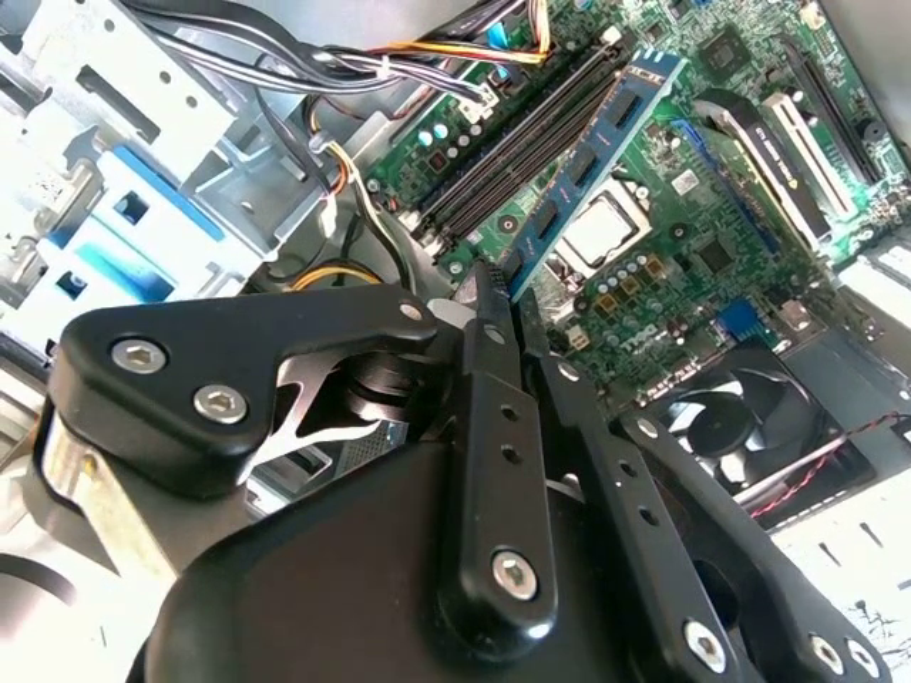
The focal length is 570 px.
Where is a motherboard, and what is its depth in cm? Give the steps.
Pixel: (678, 178)
Edge pixels: (432, 253), (881, 119)
Size in the image = sqrt((881 - 432)^2 + (253 - 119)^2) = 469 px
Physical size: about 26.2 cm
Depth = focal length * physical size / size in the image = 570 * 26.2 / 469 = 31.8 cm
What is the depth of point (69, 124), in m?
0.182
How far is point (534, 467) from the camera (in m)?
0.086
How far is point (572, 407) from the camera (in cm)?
11.2
